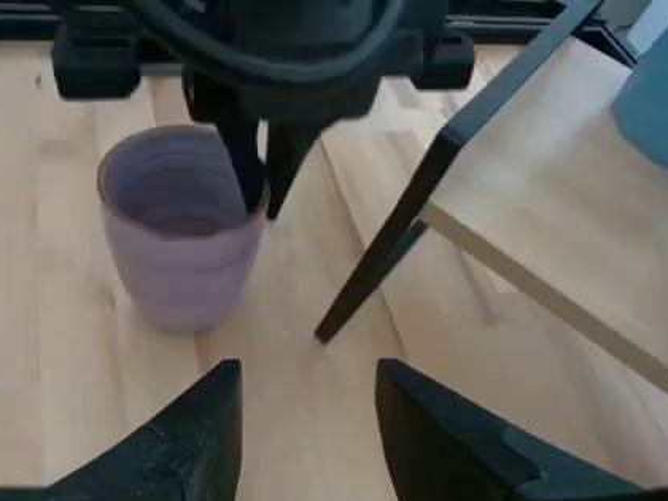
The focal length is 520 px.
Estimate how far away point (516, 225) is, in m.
0.223
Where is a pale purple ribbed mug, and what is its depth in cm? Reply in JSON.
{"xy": [183, 279], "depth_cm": 27.5}
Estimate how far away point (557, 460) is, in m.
0.064
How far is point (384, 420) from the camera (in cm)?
10.1
